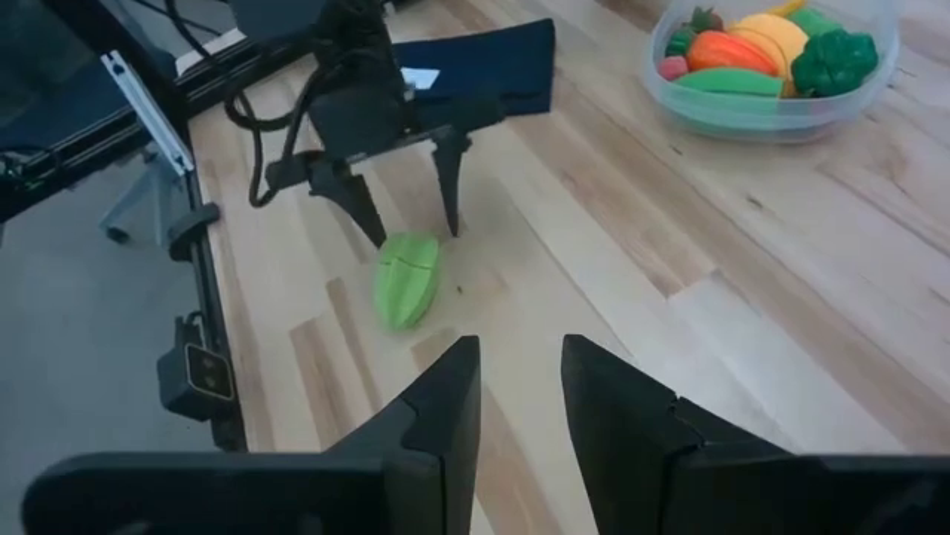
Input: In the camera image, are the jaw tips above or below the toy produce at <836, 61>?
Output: Below.
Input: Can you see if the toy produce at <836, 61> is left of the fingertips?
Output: No.
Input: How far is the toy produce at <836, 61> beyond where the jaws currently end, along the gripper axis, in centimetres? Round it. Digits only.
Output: 27
